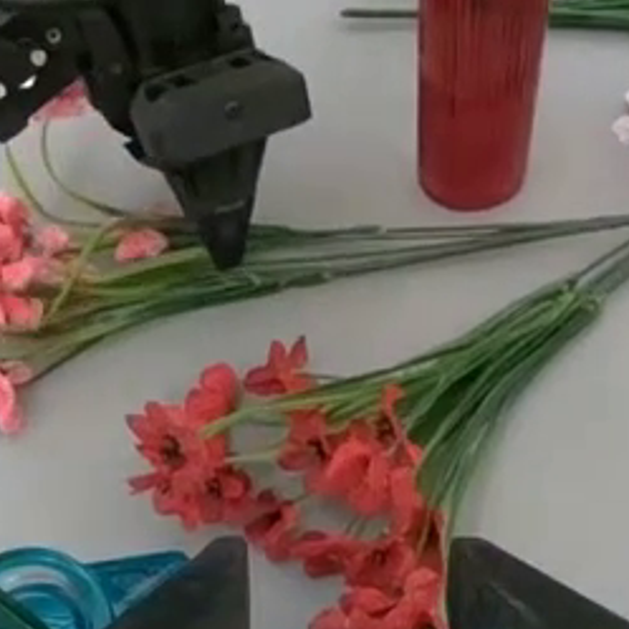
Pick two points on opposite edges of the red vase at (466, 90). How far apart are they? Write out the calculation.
Real size: about 4.8 cm
Endpoints: (421, 90), (537, 92)
Size in pixels = sqrt((537 - 421)^2 + (92 - 90)^2) = 116 px
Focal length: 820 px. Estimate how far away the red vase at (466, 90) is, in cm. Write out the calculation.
Distance = focal length * real size / size in pixels = 820 * 4.8 / 116 = 33.9 cm
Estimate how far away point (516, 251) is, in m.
0.372
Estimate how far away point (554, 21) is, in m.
0.435
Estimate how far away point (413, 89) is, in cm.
43.0
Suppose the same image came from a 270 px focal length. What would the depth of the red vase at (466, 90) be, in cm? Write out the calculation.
Distance = focal length * real size / size in pixels = 270 * 4.8 / 116 = 11.2 cm
